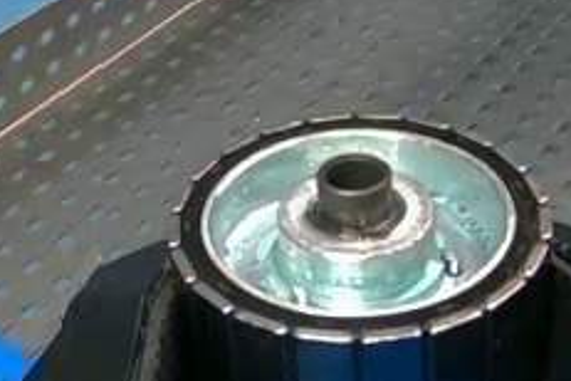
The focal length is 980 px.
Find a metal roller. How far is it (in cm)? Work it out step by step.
Location: (362, 256)
Opposite edges: (189, 301), (542, 317)
Size in the image = sqrt((542 - 189)^2 + (317 - 301)^2) = 353 px
Actual size ≈ 3.1 cm
Distance from the camera = focal length * actual size / size in the image = 980 * 3.1 / 353 = 8.6 cm
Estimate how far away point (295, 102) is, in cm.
36.7
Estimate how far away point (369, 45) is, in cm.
39.5
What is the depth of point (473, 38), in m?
0.393
